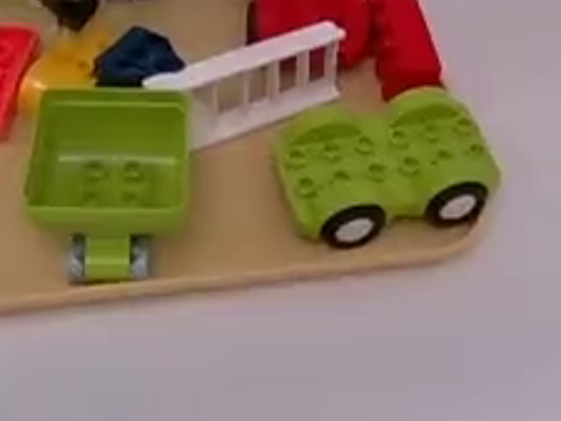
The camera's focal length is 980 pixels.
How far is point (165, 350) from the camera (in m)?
0.390
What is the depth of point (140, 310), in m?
0.401
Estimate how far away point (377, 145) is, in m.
0.439
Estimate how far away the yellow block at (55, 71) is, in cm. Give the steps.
True size: about 4.7 cm
Endpoints: (22, 87), (112, 44)
Size in the image = sqrt((112 - 22)^2 + (87 - 44)^2) = 100 px
Distance = focal length * true size / size in the image = 980 * 4.7 / 100 = 46.1 cm
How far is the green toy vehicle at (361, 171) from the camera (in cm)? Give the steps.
True size: about 9.2 cm
Endpoints: (283, 189), (485, 145)
Size in the image = sqrt((485 - 283)^2 + (189 - 145)^2) = 207 px
Distance = focal length * true size / size in the image = 980 * 9.2 / 207 = 43.6 cm
